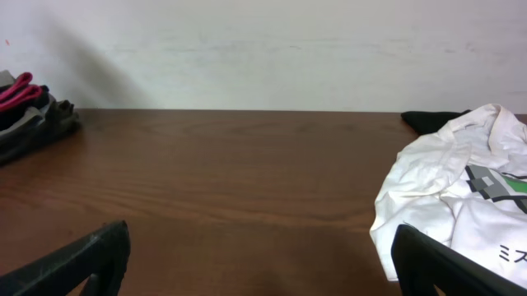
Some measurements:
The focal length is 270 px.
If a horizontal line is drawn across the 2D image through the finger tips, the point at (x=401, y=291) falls below it.
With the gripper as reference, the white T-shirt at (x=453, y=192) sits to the right.
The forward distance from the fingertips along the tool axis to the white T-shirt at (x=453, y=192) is 21.2 centimetres.
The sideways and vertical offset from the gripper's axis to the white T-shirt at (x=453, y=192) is 24.3 centimetres to the right and 12.1 centimetres down.
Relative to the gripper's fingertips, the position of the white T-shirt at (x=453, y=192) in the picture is higher.
